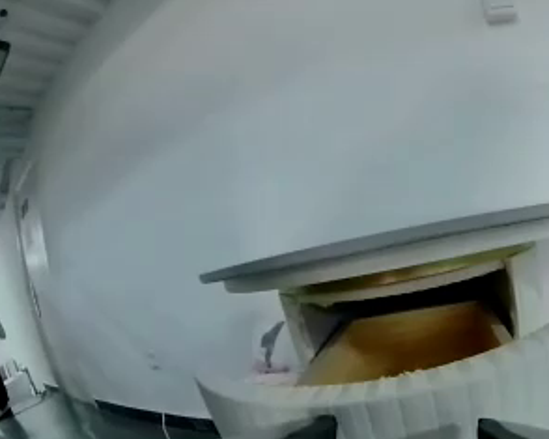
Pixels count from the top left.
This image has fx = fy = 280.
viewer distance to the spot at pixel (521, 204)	52.0 centimetres
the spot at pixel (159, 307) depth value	128.9 centimetres
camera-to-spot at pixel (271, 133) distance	93.1 centimetres
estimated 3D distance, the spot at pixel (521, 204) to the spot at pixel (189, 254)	113.1 centimetres
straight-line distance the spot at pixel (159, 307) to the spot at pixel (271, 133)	88.9 centimetres
